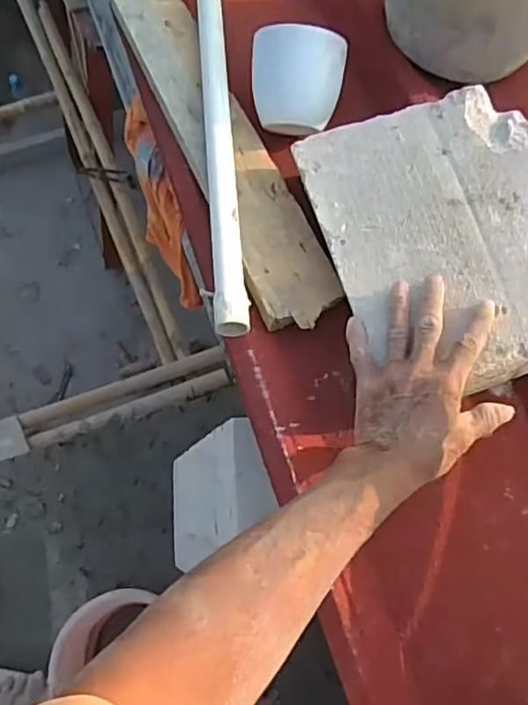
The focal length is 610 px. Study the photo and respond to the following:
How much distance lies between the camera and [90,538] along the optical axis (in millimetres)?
1228

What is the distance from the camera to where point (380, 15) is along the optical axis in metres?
0.682

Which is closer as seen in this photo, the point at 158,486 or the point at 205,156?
the point at 205,156

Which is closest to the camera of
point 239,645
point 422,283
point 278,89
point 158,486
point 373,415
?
point 239,645

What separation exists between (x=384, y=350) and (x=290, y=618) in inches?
9.17

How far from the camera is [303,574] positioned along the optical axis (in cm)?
35.2

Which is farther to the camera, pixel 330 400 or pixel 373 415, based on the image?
pixel 330 400

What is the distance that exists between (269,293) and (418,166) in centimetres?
17.5

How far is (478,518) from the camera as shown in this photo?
51.1 cm

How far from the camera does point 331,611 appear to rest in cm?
48.3

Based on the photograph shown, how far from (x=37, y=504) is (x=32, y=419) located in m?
1.247

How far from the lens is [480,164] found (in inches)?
20.73

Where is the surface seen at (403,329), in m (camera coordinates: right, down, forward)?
(0.111, -0.019, 0.483)

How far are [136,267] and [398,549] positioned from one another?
225.3 cm

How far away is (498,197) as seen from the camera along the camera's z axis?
1.681 feet

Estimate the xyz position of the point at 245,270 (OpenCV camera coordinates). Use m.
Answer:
(-0.017, -0.077, 0.572)

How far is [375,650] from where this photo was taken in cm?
47.5

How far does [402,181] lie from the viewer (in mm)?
540

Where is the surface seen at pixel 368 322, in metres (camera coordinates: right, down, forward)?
(0.088, -0.026, 0.513)

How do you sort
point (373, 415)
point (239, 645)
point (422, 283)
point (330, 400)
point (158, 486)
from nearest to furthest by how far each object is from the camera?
point (239, 645) < point (373, 415) < point (422, 283) < point (330, 400) < point (158, 486)

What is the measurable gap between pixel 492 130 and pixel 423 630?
1.410 ft

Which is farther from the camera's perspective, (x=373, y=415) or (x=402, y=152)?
(x=402, y=152)

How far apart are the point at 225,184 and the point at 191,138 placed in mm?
86
